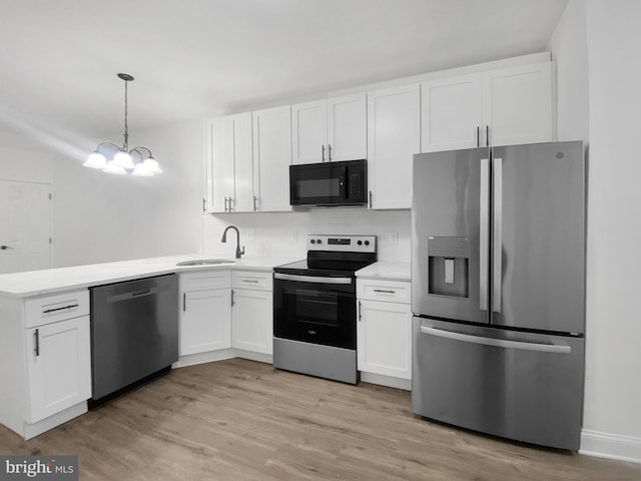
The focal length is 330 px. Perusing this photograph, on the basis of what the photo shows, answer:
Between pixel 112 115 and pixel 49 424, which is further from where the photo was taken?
pixel 112 115

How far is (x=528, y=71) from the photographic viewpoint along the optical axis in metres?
2.33

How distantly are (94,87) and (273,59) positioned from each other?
1.85 m

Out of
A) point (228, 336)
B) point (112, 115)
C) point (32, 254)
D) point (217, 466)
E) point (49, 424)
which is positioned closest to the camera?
point (217, 466)

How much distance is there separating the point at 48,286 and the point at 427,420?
251 centimetres

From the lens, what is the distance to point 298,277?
9.01 feet

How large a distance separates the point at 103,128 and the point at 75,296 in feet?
10.9

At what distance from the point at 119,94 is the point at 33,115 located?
4.92 feet

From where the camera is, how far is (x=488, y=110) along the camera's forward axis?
95.6 inches

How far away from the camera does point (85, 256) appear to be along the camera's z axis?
4.97 m

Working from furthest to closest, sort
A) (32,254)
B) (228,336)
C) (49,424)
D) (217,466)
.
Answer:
1. (32,254)
2. (228,336)
3. (49,424)
4. (217,466)

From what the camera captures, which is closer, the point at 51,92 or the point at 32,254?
the point at 51,92

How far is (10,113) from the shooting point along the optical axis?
3.86 m

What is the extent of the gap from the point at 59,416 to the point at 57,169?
180 inches

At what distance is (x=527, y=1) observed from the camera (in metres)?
1.98

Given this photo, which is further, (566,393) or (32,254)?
(32,254)

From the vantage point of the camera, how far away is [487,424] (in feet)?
6.32

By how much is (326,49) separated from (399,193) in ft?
4.08

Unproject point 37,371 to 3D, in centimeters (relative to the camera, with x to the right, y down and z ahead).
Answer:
(-164, 76, 191)

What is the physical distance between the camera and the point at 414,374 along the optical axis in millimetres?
2166

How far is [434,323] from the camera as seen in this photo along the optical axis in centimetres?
209

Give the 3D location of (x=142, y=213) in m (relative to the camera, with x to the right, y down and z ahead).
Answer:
(-2.39, -0.36, 4.41)

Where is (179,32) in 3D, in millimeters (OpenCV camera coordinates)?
(-964, -1424, 2254)
